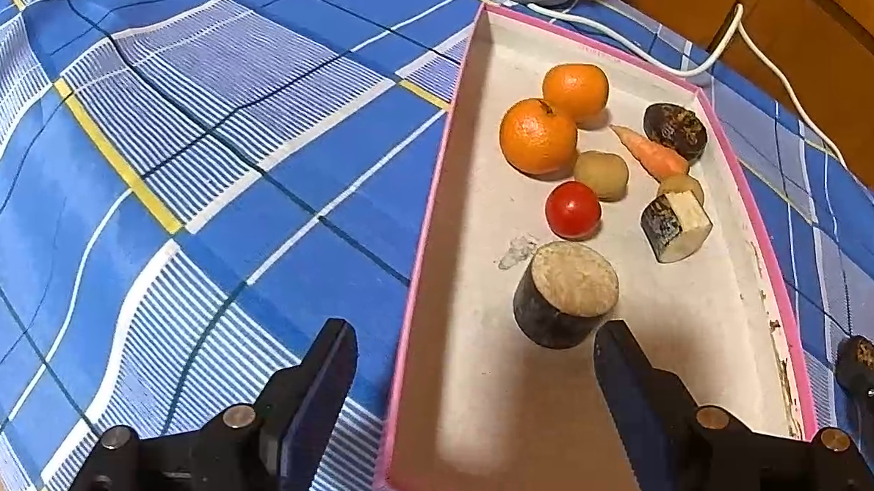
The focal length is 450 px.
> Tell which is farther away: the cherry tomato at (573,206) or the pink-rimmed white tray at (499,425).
The more distant is the cherry tomato.
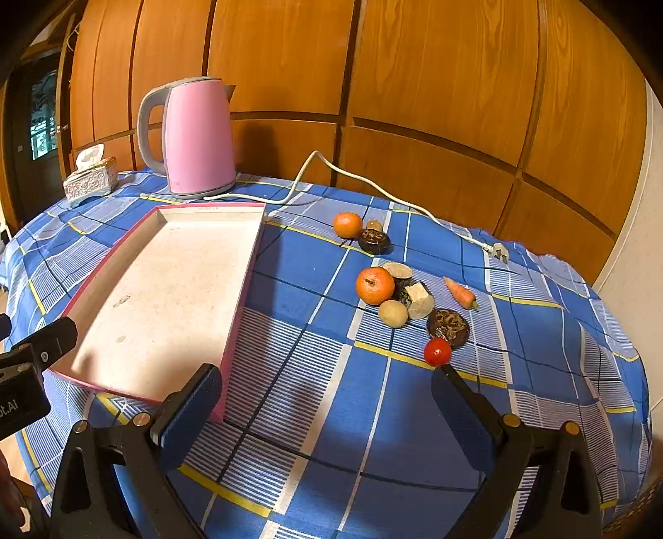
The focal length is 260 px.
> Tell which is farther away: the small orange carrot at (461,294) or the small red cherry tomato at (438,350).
The more distant is the small orange carrot.
